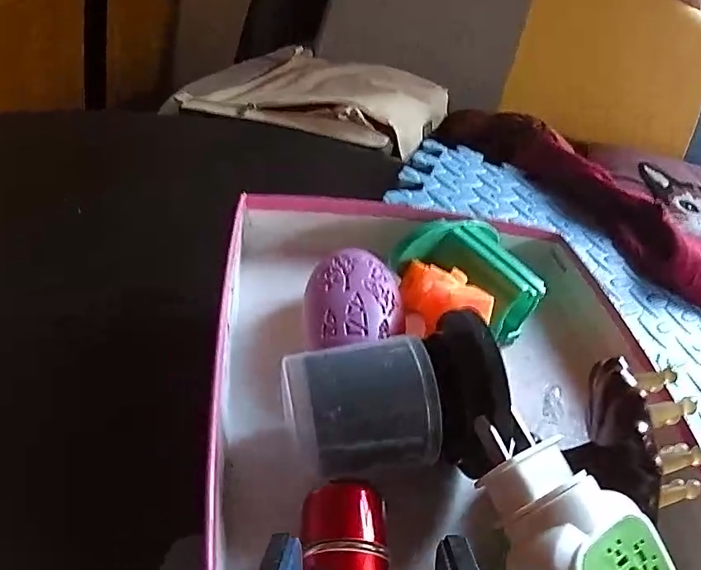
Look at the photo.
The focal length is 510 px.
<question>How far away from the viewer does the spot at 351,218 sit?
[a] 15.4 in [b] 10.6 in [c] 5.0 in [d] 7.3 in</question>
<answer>b</answer>
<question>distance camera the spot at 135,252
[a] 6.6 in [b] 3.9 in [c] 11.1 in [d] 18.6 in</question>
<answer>c</answer>
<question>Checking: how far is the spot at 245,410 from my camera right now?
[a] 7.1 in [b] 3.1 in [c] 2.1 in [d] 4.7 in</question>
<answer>a</answer>
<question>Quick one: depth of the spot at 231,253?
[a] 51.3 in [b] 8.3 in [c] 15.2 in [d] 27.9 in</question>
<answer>b</answer>
